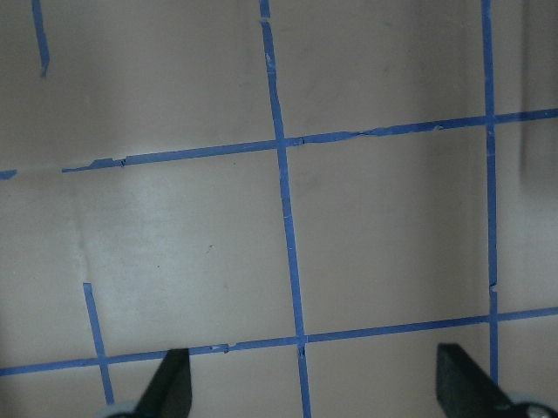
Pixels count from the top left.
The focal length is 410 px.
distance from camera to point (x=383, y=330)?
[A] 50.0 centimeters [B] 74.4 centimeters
A
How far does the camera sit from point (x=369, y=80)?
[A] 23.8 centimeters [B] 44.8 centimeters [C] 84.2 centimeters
B
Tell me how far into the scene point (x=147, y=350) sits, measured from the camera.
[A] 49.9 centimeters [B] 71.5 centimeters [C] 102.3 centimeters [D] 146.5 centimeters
A
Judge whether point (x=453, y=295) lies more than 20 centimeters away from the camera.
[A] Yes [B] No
A
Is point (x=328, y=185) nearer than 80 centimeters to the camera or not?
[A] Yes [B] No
A
